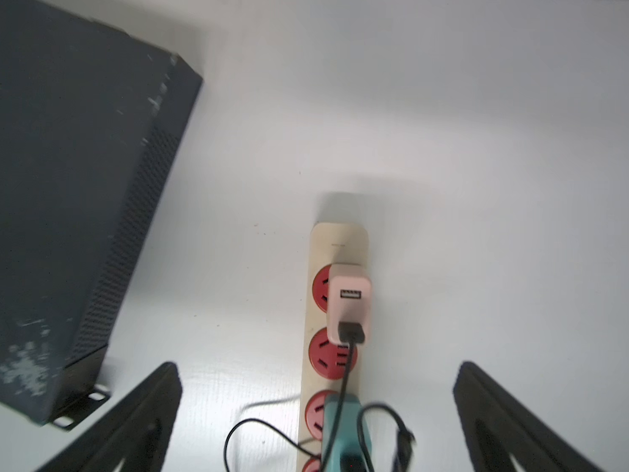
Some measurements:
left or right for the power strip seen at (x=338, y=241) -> right
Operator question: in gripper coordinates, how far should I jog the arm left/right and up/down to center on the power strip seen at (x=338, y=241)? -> right by 16 millimeters, down by 29 millimeters
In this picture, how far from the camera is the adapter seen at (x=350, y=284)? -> 172 millimeters
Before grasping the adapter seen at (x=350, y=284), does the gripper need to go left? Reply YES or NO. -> NO
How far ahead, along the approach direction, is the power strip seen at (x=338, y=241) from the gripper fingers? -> 126 millimeters
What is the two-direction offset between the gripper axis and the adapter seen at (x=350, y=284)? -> right by 19 millimeters, down by 25 millimeters
